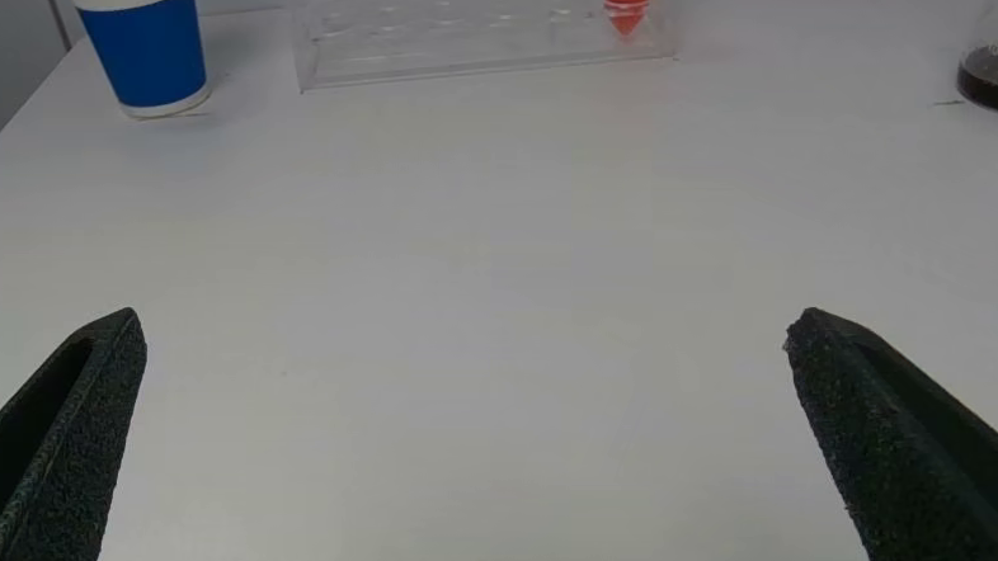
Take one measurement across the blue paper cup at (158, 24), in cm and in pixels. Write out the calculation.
Real size ≈ 6.5 cm
Edge pixels: (89, 34), (198, 19)
Size in the image = √((198 − 89)² + (34 − 19)²) = 110 px
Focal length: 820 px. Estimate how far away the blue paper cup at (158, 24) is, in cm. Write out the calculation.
Distance from the camera = focal length × real size / size in the image = 820 × 6.5 / 110 = 48.5 cm
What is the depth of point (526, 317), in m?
0.333
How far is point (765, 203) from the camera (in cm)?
38.0
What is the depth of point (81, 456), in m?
0.096
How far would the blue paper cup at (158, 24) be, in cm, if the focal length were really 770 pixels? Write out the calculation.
Distance from the camera = focal length × real size / size in the image = 770 × 6.5 / 110 = 45.5 cm
